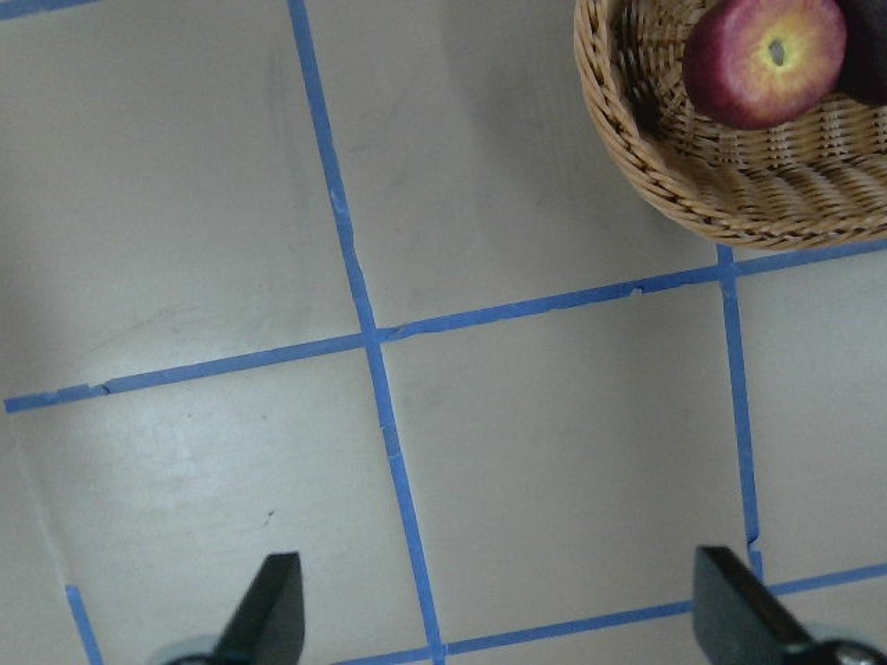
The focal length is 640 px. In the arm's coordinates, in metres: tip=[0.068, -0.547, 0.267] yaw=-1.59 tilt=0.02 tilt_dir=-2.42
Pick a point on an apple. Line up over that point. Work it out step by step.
Apple: at (762, 58)
Where the gripper would land: (460, 369)
Error right in the image: about 0.154 m
Error up in the image: about 0.169 m
Image right, in the arm's axes = (cos(yaw), sin(yaw)) = (cos(-1.59), sin(-1.59)) = (-0.019, -1.000)
Image up, in the arm's axes = (-sin(yaw), cos(yaw)) = (1.000, -0.019)
Move = error right * image right + error up * image up = 0.154 * (-0.019, -1.000) + 0.169 * (1.000, -0.019) = (0.166, -0.157) m
Goal = tip + move = (0.068, -0.547) + (0.166, -0.157) = (0.234, -0.704) m
Length of the move = sqrt(0.166^2 + (-0.157)^2) = 0.228 m
Lined up before the move (within 0.02 m)? 0.228 >= 0.02, so no
